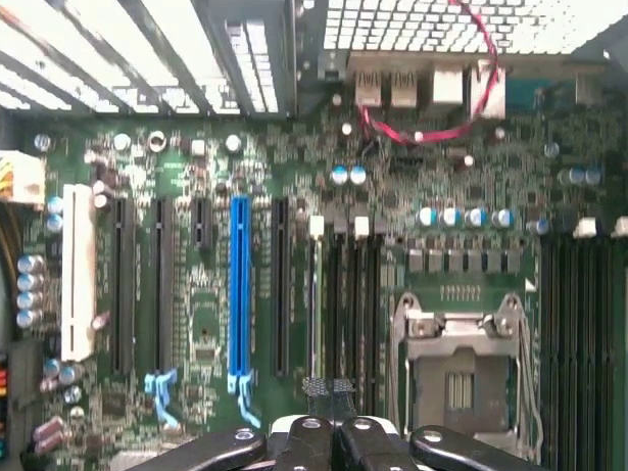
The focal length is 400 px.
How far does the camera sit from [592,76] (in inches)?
7.78

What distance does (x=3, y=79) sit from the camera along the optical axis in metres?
0.164

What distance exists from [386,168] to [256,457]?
0.166m

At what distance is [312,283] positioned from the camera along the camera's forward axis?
21.4 centimetres

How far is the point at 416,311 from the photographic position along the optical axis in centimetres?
21.5

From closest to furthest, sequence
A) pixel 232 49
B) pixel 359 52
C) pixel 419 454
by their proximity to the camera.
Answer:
pixel 419 454, pixel 232 49, pixel 359 52

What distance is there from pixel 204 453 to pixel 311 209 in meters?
0.149

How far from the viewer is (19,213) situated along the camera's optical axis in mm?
206

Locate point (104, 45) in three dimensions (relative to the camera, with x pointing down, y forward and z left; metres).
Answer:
(-0.065, 0.137, 0.072)

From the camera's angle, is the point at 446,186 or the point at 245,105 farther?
the point at 446,186

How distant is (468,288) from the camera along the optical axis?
218 millimetres

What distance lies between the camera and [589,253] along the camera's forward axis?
217 mm

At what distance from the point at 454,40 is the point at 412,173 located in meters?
0.068

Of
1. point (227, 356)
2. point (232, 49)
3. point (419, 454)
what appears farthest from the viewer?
point (227, 356)

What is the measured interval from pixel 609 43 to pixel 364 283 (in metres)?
0.152

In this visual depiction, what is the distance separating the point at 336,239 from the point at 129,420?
5.76 inches

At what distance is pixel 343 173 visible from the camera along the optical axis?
0.208 m

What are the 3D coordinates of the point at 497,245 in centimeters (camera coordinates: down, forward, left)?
(0.6, 21.9, -10.0)

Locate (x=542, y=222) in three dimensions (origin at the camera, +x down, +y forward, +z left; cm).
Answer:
(-0.7, 21.4, -12.2)

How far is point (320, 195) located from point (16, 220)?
0.521 feet

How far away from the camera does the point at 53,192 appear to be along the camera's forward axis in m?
0.211

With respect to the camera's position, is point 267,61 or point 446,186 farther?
point 446,186

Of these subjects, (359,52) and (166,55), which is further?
(359,52)
